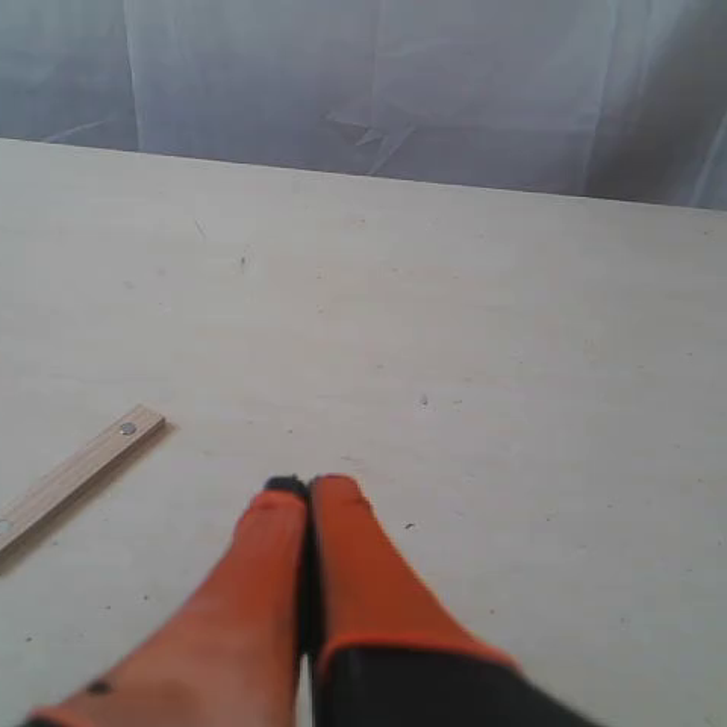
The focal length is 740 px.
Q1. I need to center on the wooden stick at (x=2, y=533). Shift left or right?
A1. left

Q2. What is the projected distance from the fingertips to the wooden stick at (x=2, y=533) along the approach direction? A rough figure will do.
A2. 7 inches

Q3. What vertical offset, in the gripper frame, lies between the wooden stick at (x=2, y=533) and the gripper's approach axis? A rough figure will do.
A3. down: 5 inches

